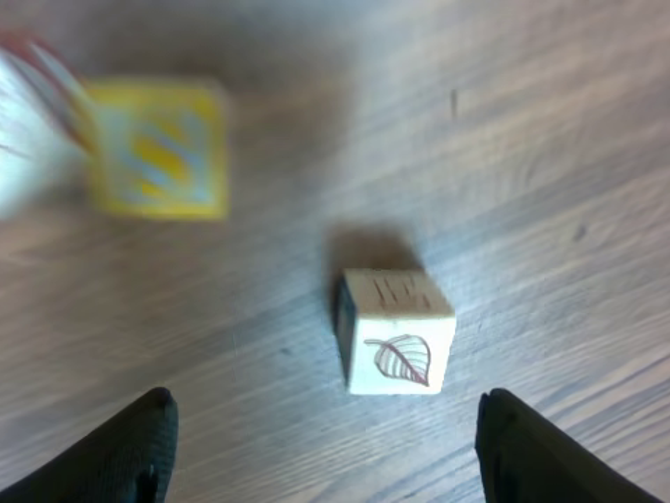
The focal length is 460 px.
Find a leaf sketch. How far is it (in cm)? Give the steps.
Location: (402, 354)
Edge pixels: (374, 356), (429, 361)
Apparent size = sqrt((429 - 374)**2 + (361 - 356)**2) = 55 px
True size ~ 1.7 cm
Depth = focal length * true size / apparent size = 460 * 1.7 / 55 = 14.2 cm
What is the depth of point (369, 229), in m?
0.151
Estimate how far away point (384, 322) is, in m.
0.132
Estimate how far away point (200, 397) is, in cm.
17.3
